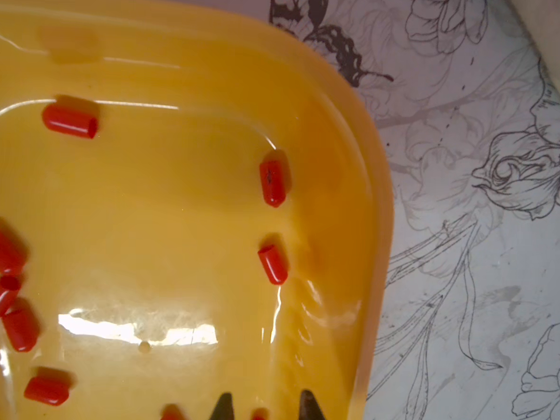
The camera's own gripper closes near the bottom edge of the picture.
The left-right offset of the yellow tray at <360, 172> with respect to the end effector is 2.4 cm to the right.
To be level with the yellow tray at <360, 172>, the gripper must still advance 2.0 cm.
To face the yellow tray at <360, 172> head-on, the arm should shift in its camera frame up.
